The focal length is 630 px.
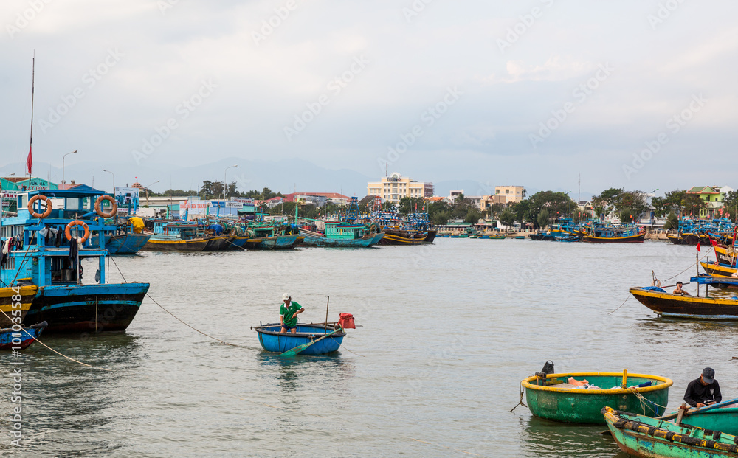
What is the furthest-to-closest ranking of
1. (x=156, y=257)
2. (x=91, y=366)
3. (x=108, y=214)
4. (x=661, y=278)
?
1. (x=156, y=257)
2. (x=661, y=278)
3. (x=108, y=214)
4. (x=91, y=366)

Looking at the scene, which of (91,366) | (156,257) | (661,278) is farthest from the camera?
(156,257)

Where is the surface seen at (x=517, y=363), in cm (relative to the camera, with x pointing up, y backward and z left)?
(-408, -1916, -449)

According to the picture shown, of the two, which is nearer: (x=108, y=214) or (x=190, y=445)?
(x=190, y=445)

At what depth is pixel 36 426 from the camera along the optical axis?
12.7 metres

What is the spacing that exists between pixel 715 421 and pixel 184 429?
9929mm

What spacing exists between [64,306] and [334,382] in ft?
31.4

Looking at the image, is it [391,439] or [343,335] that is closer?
[391,439]

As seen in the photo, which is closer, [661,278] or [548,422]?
[548,422]

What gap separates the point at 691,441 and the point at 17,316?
55.9 feet

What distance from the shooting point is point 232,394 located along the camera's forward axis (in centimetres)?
1538

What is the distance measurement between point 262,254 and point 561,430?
67435mm

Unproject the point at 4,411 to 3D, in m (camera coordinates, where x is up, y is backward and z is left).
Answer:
(-3.89, -13.48, 7.74)

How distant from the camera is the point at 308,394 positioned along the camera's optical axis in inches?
606

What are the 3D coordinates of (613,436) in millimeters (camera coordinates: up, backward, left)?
(-3777, -11547, -4455)

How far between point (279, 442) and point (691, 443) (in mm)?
7274

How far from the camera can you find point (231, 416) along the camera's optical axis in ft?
45.4

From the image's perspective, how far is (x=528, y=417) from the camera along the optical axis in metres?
13.8

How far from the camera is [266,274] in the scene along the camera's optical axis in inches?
1988

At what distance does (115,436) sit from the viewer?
1241 cm

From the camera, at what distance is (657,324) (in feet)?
86.9

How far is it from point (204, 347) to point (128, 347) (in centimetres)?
237

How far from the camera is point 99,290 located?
66.7 ft
